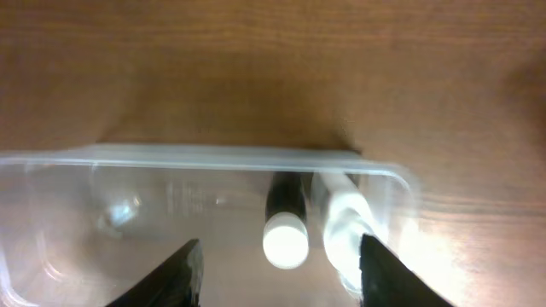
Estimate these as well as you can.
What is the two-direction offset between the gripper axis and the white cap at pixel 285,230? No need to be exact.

The gripper should go 1 centimetre to the right and 5 centimetres down.

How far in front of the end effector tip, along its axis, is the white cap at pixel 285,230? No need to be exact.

7 centimetres or so.

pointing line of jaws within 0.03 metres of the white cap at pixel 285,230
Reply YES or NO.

NO

